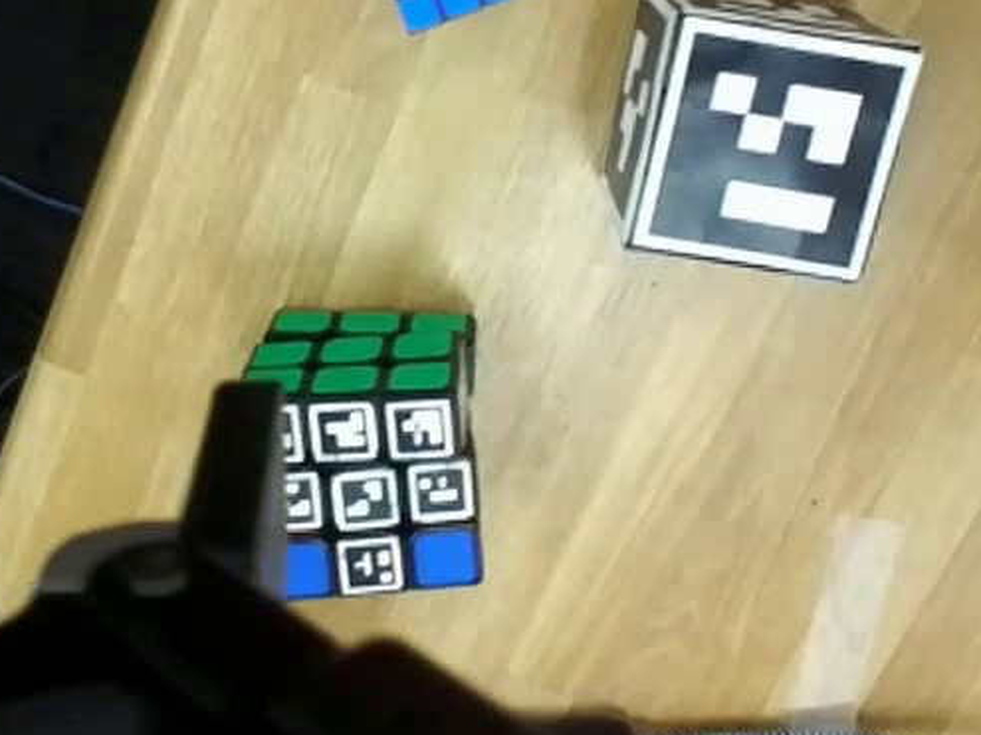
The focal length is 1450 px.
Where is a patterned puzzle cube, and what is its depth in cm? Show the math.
Location: (375, 367)
Endpoints: (357, 311), (367, 592)
Apparent size = √((367 - 357)² + (592 - 311)²) = 281 px
Physical size ≈ 7.4 cm
Distance from the camera = focal length · physical size / apparent size = 1450 · 7.4 / 281 = 38.2 cm
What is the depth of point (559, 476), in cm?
41.6
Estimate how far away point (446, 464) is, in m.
0.350
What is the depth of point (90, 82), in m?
1.101
